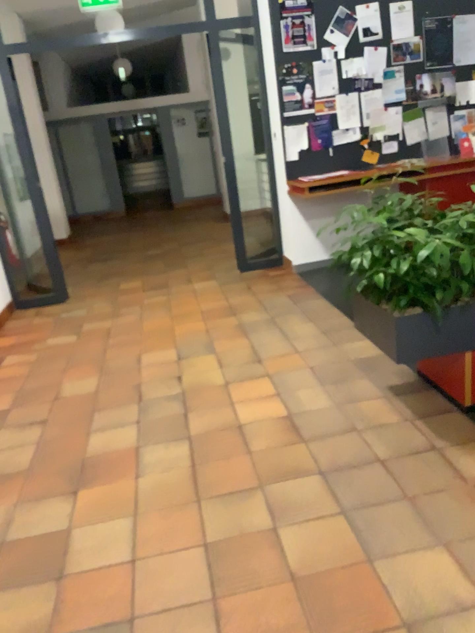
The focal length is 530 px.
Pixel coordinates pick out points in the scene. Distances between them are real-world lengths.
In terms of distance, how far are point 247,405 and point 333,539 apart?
3.50ft

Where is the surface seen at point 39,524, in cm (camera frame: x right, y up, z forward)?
(-77, -84, 208)

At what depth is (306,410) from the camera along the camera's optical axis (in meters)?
2.65

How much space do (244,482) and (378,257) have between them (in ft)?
3.56

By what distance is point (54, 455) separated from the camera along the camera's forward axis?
101 inches

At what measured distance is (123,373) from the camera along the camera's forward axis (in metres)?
3.40

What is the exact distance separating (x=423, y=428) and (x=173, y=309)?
2651mm

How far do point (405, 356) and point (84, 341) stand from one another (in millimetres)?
2631

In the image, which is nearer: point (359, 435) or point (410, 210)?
point (359, 435)

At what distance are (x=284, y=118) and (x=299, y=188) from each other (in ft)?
2.16

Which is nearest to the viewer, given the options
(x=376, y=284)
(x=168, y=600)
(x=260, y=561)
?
(x=168, y=600)

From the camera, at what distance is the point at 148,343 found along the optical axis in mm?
3863

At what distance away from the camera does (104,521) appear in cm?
204

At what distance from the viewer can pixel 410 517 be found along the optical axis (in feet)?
6.08

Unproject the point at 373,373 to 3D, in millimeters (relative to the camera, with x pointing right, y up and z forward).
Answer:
(760, -354, 2938)

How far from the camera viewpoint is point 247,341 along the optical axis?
3664mm

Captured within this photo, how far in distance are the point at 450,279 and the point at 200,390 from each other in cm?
152

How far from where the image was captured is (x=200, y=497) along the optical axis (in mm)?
2109

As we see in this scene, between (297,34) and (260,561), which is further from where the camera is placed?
(297,34)

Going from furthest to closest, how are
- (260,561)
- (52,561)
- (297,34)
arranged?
(297,34) > (52,561) > (260,561)

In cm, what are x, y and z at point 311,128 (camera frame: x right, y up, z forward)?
(69, 167, 488)

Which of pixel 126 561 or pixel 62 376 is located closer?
pixel 126 561

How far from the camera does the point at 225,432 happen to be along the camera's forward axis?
2.56 meters
